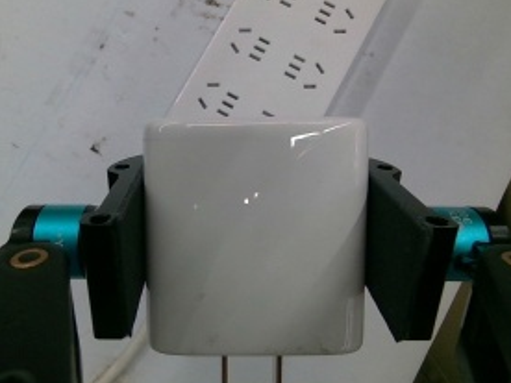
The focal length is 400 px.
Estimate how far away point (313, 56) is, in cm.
25.5
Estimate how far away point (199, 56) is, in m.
0.288
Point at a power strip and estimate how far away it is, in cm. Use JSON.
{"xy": [271, 69], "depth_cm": 25.5}
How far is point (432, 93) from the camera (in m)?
0.279
